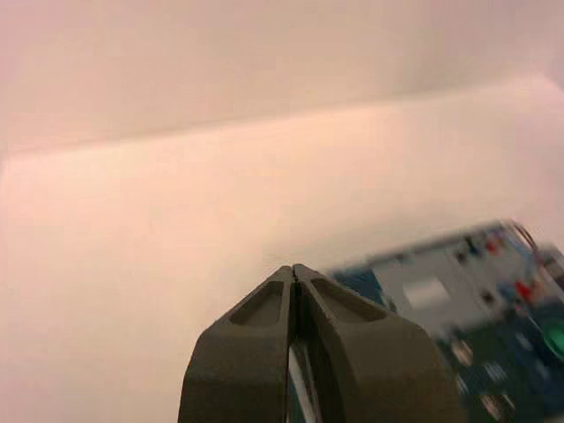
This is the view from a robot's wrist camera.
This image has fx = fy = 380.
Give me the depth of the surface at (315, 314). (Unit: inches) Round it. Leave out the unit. 4
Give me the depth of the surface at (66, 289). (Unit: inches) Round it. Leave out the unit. 20
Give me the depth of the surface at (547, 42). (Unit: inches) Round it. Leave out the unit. 30
